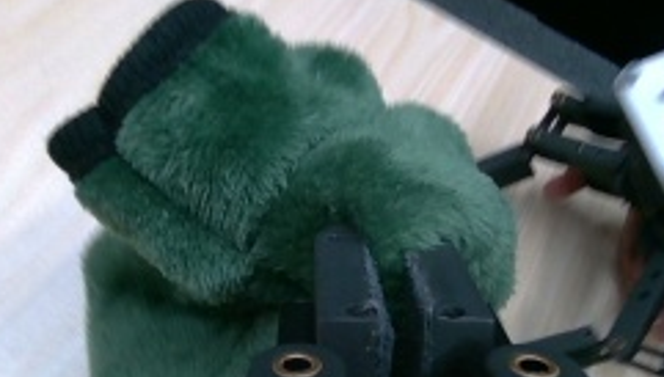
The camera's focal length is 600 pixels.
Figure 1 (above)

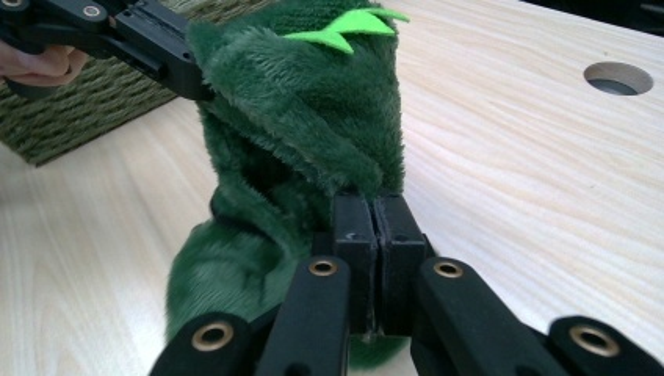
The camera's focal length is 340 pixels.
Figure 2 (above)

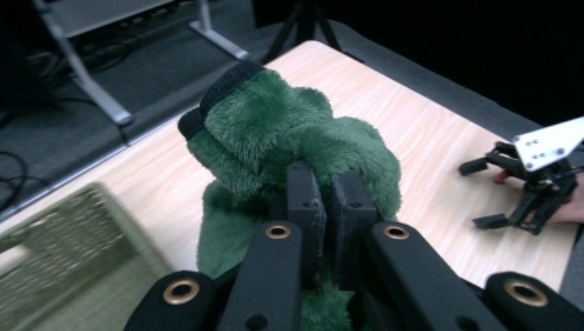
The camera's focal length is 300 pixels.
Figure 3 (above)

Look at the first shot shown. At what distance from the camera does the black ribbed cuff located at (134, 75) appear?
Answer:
Approx. 129 mm
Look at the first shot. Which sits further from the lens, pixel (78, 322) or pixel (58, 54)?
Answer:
Pixel (58, 54)
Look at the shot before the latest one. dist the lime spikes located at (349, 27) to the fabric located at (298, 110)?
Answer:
Approx. 27 mm
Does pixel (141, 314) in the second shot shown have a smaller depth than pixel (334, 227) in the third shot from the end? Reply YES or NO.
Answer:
NO
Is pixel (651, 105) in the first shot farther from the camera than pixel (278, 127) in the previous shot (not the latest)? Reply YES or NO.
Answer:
YES
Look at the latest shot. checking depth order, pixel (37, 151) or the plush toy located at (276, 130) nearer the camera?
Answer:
The plush toy located at (276, 130)
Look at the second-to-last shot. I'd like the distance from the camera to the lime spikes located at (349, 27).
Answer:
Approx. 92 mm
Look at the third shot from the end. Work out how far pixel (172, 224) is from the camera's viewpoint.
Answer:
Approx. 129 mm
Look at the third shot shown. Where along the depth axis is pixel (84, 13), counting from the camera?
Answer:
Approx. 1338 mm
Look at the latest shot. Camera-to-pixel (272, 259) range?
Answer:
Approx. 63 mm
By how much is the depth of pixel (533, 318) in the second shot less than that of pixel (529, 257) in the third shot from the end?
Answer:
135 mm
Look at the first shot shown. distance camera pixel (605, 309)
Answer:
Approx. 309 mm
